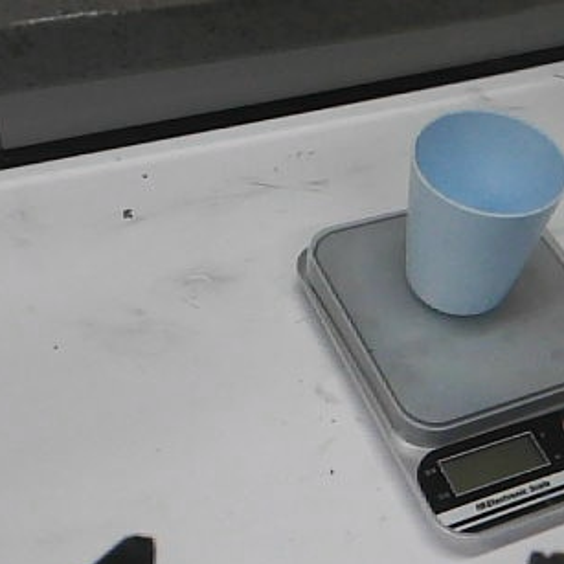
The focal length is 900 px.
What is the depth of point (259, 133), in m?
0.604
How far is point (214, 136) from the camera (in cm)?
59.6
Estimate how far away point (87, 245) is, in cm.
52.7
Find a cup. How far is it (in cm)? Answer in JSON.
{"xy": [485, 173], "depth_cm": 45.8}
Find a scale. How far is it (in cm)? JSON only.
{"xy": [515, 412], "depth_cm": 45.7}
